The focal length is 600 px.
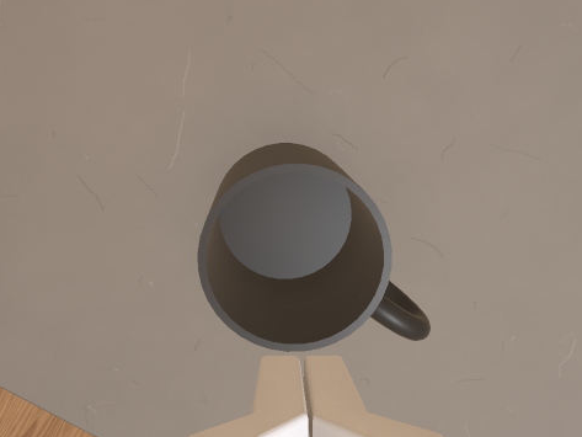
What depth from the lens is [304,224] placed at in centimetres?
30.0

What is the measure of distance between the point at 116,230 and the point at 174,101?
2.79 inches

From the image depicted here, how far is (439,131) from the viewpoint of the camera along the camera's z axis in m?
0.298

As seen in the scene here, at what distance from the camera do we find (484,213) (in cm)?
30.8

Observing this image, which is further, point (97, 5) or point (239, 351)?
point (239, 351)

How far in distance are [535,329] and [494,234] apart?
0.185 feet

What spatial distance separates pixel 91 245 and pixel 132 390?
0.264 feet

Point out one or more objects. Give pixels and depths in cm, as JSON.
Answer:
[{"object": "mug", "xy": [299, 254], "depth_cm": 30.3}]

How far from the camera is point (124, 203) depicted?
29.7 centimetres

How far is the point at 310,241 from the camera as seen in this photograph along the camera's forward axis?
30.2cm

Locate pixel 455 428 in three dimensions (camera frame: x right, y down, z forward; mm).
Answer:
(88, 112, 332)

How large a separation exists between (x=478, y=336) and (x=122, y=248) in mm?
188

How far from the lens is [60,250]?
30.0 centimetres

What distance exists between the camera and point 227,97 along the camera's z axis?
11.36 inches

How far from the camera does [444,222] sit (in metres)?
0.308

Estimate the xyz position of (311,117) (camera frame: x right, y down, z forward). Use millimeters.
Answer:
(10, -49, 293)
